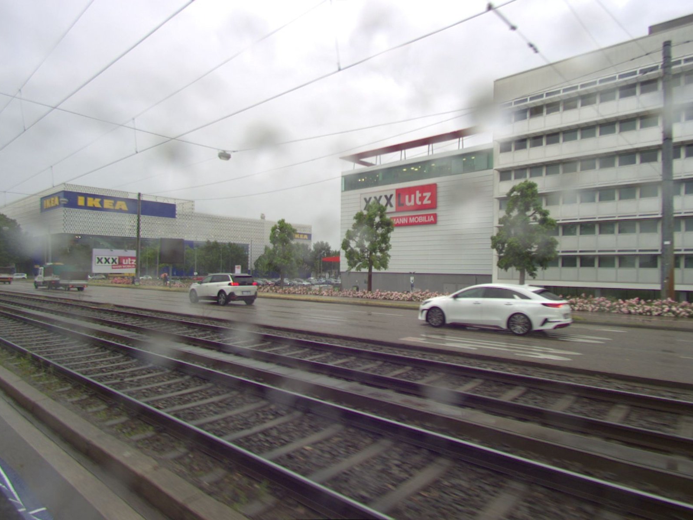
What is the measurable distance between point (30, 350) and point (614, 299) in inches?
827

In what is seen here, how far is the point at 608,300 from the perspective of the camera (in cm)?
1948

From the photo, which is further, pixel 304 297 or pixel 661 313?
pixel 304 297

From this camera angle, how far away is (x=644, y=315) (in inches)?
707

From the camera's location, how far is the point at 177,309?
64.5 feet

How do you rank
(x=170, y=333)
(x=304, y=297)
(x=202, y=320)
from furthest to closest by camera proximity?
(x=304, y=297), (x=202, y=320), (x=170, y=333)

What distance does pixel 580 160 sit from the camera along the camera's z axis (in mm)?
47246

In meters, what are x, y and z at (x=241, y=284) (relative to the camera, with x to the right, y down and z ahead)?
(-5.20, 1.20, 21.42)

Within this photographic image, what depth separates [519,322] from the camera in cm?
1206

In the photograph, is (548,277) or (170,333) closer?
(170,333)

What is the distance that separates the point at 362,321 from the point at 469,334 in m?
4.31

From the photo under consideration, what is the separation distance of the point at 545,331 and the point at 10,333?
586 inches

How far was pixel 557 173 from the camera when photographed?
48651 mm

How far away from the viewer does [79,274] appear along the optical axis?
3880 cm

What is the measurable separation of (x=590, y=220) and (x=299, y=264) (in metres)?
30.4

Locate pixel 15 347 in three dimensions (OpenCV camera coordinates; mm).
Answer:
(-6978, 1788, 9084)

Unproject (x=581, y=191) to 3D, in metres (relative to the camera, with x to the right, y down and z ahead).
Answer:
(25.41, -7.20, 46.96)

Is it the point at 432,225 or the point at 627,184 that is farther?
the point at 432,225

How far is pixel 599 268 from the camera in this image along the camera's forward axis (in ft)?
150

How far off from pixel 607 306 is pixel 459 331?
10.1 m

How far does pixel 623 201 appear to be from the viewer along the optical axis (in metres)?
44.2

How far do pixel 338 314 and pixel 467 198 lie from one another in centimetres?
6120

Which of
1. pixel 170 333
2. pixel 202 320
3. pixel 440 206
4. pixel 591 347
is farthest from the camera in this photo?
pixel 440 206
